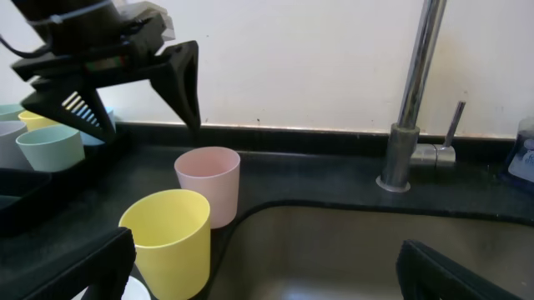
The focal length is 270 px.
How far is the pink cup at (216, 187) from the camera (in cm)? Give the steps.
Physical size ~ 6.6 cm
Edge pixels: (181, 187), (238, 187)
Apparent size = 238 - 181 = 57 px
Depth = focal length * physical size / apparent size = 270 * 6.6 / 57 = 31.3 cm
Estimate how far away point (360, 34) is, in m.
0.417
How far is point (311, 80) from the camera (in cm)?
45.8
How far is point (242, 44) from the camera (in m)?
0.449
